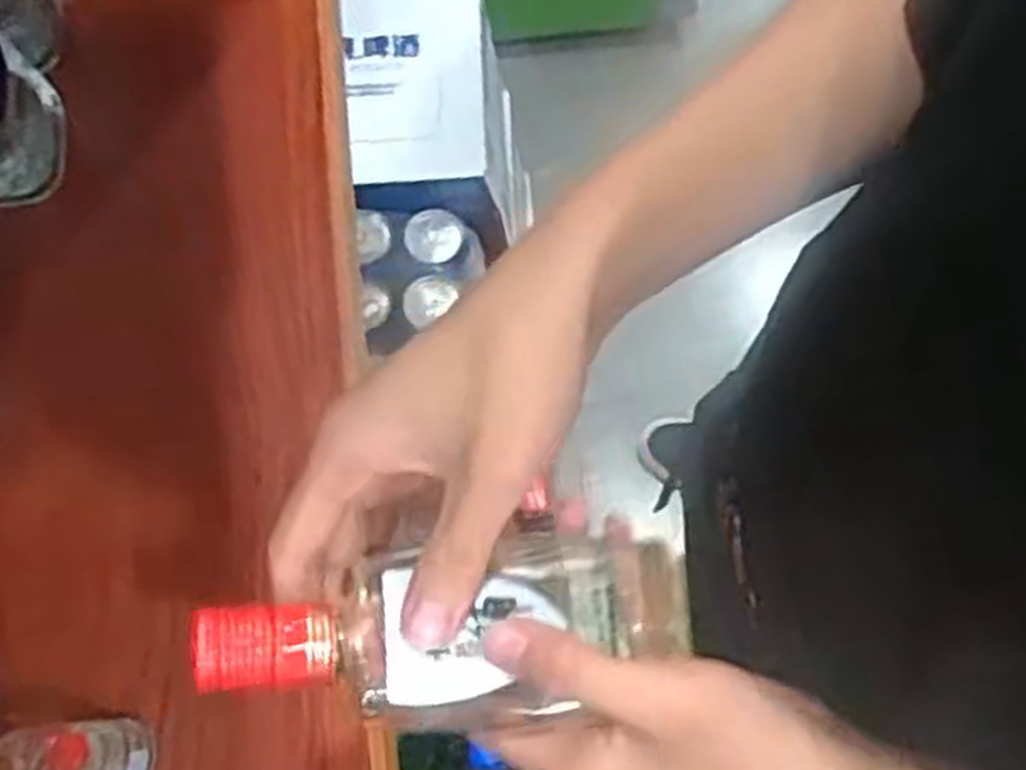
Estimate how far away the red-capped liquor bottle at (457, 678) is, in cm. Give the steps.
Edges: (193, 675), (685, 596)
Physical size ≈ 16.7 cm
Size in pixels = √((685 - 193)² + (675 - 596)²) = 498 px
Focal length ≈ 1030 px
Distance = focal length × physical size / size in pixels = 1030 × 16.7 / 498 = 34.5 cm
